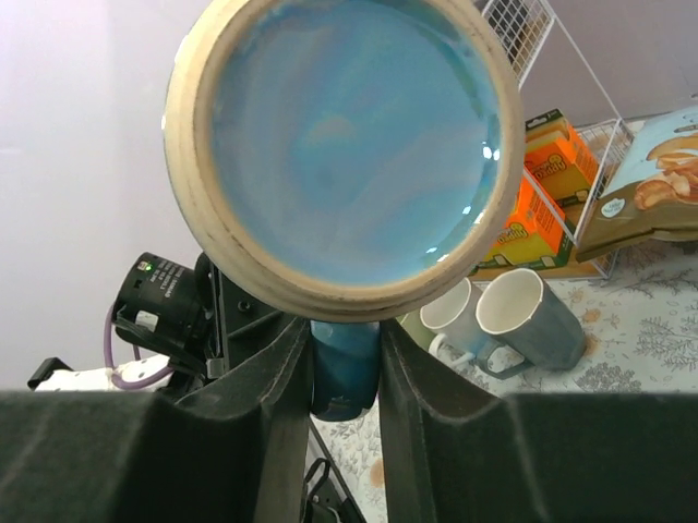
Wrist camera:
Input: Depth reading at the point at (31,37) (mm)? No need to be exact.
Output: 635
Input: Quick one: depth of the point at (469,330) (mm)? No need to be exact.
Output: 563
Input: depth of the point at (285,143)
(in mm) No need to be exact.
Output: 105
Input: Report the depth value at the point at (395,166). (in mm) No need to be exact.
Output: 110
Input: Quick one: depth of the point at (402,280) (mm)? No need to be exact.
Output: 110
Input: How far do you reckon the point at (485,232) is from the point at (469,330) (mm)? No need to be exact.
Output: 476
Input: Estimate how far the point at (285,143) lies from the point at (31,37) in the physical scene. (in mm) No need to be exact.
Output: 769
